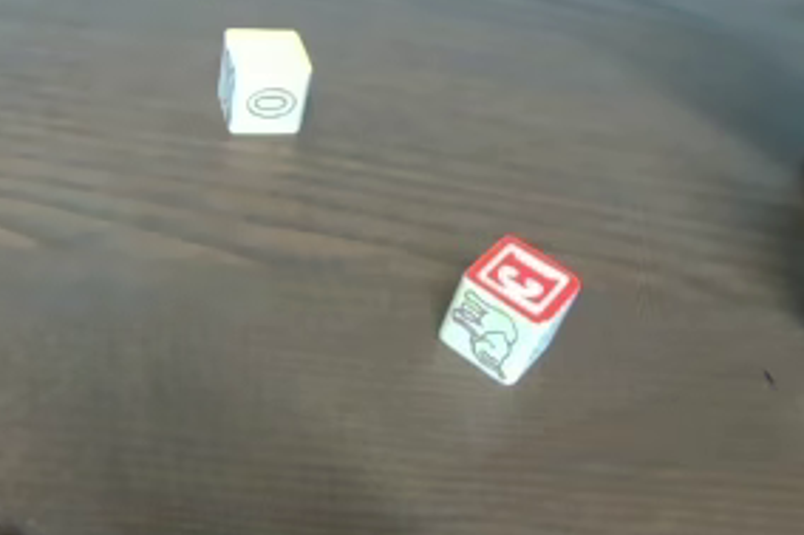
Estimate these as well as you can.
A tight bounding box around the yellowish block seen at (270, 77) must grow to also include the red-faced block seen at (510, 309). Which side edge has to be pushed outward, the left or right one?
right
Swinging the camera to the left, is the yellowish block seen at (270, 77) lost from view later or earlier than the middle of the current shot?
later
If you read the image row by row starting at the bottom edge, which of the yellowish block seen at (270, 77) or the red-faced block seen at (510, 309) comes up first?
the red-faced block
